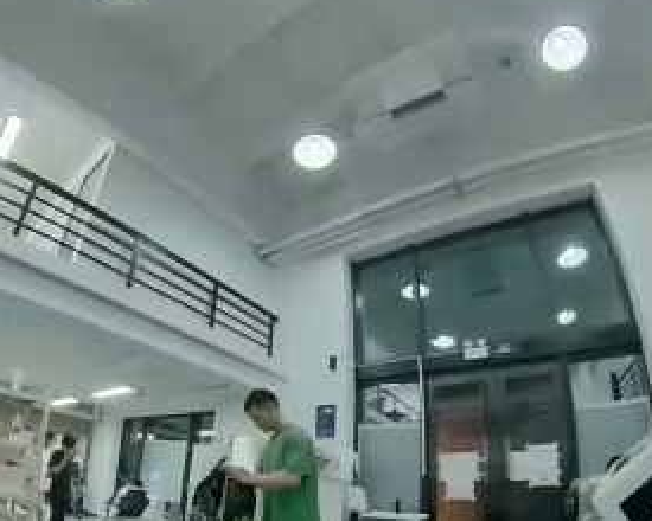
Prompt: Say which is more distant from the camera: the spot at (x=392, y=517) or the spot at (x=48, y=121).
Response: the spot at (x=48, y=121)

Prompt: The spot at (x=525, y=489) — depth?
Response: 10.9 ft

Prompt: How far from the camera would you say the spot at (x=499, y=396) is?
Response: 13.1 ft

Prompt: The spot at (x=397, y=155) — depth?
Response: 16.4 ft

Prompt: The spot at (x=304, y=380) is how far from the camera?
Response: 15.7 ft

